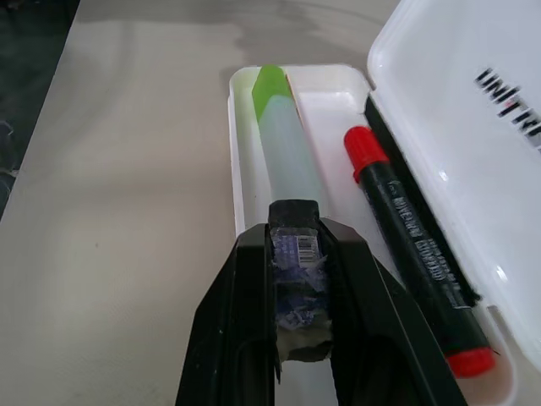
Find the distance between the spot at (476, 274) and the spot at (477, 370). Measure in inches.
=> 1.5
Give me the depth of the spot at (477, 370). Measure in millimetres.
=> 114
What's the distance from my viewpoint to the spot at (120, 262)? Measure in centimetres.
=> 15.5
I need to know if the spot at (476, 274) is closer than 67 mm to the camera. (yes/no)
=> no
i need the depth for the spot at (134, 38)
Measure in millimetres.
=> 276
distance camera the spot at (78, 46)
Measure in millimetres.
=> 268
